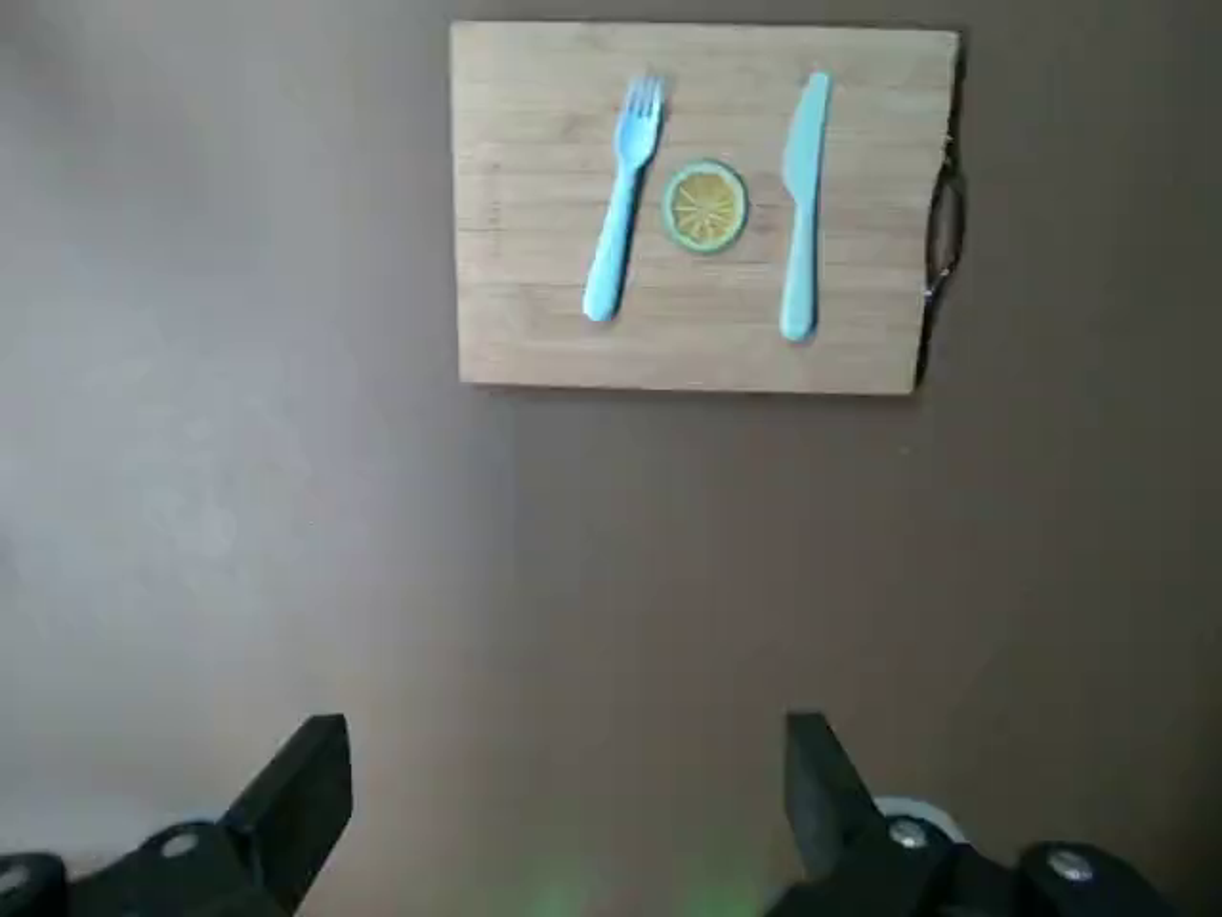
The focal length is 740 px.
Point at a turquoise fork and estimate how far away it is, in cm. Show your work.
Position in the image: (619, 199)
Edges: (600, 320), (649, 76)
Span in pixels = √((649 - 600)² + (320 - 76)²) = 249 px
True span ≈ 16.2 cm
Depth = focal length × true span / span in pixels = 740 × 16.2 / 249 = 48.1 cm
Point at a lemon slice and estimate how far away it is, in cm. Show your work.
Position in the image: (709, 207)
Edges: (695, 252), (715, 161)
Span in pixels = √((715 - 695)² + (252 - 161)²) = 93 px
True span ≈ 6.1 cm
Depth = focal length × true span / span in pixels = 740 × 6.1 / 93 = 48.5 cm
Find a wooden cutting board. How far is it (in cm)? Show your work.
Position in the image: (535, 287)
Edges: (453, 202), (934, 213)
Span in pixels = √((934 - 453)² + (213 - 202)²) = 481 px
True span ≈ 33.3 cm
Depth = focal length × true span / span in pixels = 740 × 33.3 / 481 = 51.2 cm
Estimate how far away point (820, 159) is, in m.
0.50
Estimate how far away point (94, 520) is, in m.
0.60
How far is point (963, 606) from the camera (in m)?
0.59
